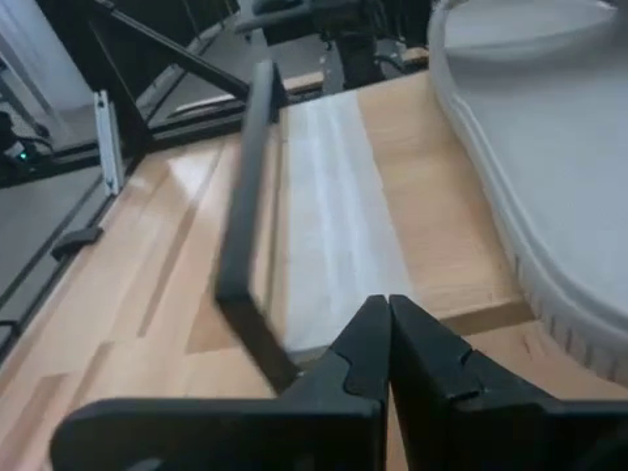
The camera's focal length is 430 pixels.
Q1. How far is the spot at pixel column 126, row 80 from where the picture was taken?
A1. 25.0 inches

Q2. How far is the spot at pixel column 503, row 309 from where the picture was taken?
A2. 4.8 inches

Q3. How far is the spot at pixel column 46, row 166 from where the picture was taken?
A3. 28.3 inches

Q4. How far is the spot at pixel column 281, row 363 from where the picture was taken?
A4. 5.0 inches

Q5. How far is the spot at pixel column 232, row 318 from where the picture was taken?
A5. 4.5 inches

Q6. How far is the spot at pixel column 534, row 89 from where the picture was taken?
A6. 7.3 inches

